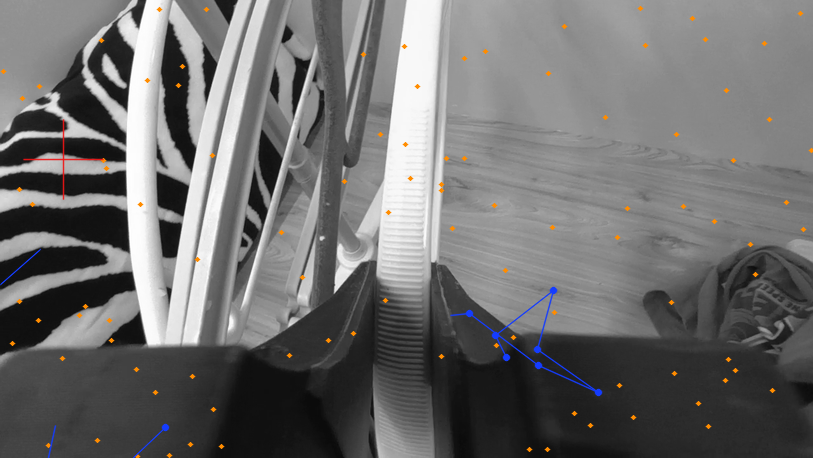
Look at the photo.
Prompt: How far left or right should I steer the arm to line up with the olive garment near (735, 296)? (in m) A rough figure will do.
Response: 0.33 metres to the right

